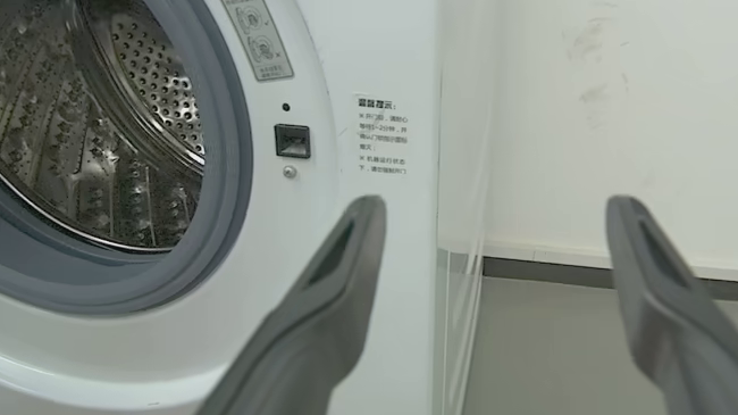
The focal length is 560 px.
[request] Distance of pixel (390, 44) relative to pixel (585, 367), in metres? Answer in JSON.
[reply] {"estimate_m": 0.698}
[request] How far is pixel (39, 252) from where the picture was taken, in metres? Answer in JSON.
[reply] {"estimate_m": 0.549}
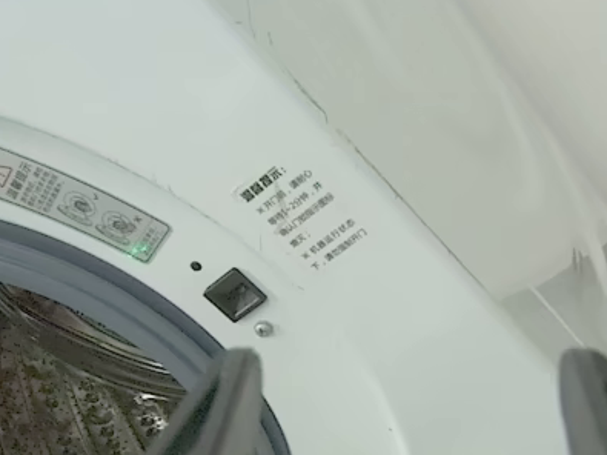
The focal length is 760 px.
[request] Distance of pixel (421, 426) relative to pixel (19, 34), in metres? Answer in JSON.
[reply] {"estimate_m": 0.236}
[request] How far is pixel (421, 426) from where the picture was taken, in metres? Answer in JSON.
[reply] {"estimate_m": 0.358}
